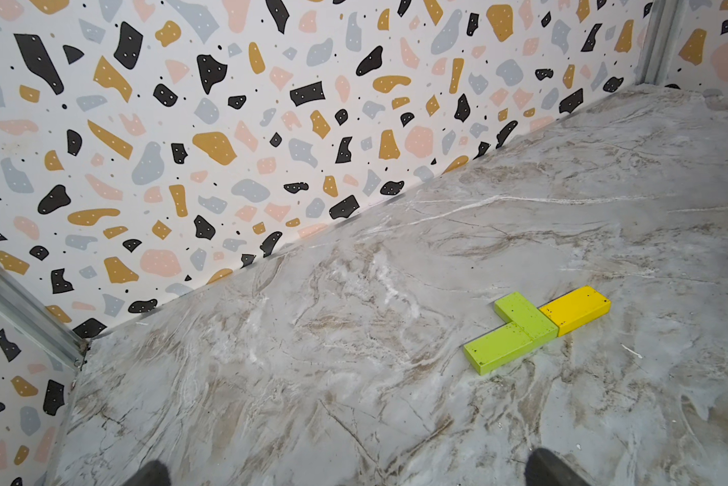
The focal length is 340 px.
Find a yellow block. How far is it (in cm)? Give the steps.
Pixel: (575, 309)
Endpoints: (552, 321), (602, 295)
Span in the image = √((602 - 552)² + (321 - 295)²) = 56 px
Actual span ≈ 6.1 cm
Distance from the camera = focal length · actual span / span in the image = 340 · 6.1 / 56 = 37.0 cm
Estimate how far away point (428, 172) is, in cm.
64.6
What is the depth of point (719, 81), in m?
0.584
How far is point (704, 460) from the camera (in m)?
0.255
